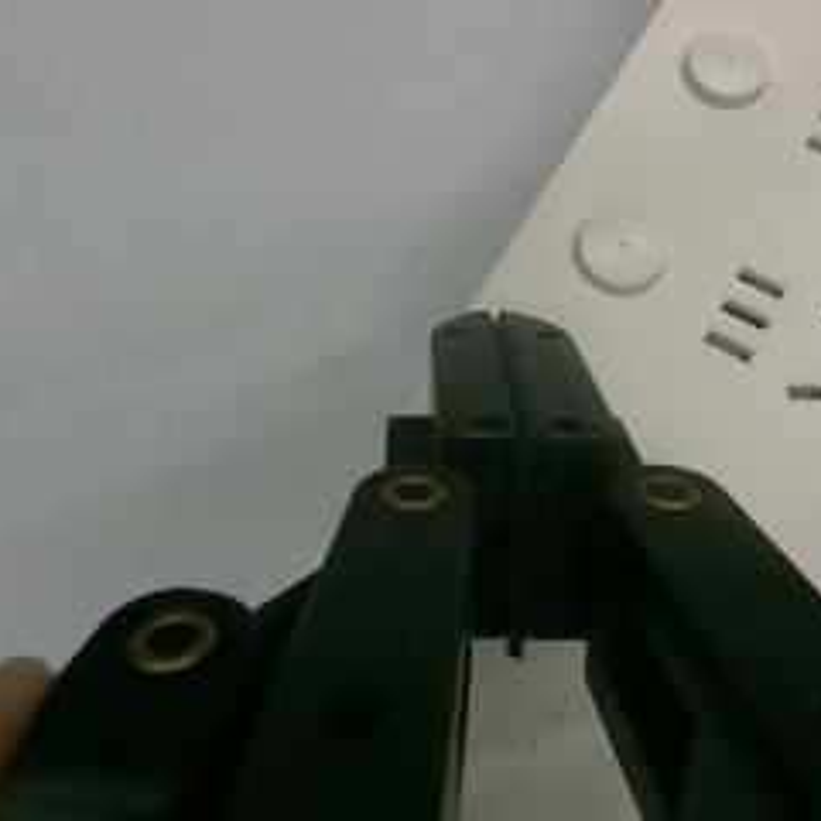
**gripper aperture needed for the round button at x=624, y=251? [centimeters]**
1.5cm

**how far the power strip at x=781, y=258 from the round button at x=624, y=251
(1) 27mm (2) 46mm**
1

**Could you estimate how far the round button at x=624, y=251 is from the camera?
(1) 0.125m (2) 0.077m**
1

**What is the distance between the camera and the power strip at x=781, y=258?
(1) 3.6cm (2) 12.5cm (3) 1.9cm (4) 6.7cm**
2

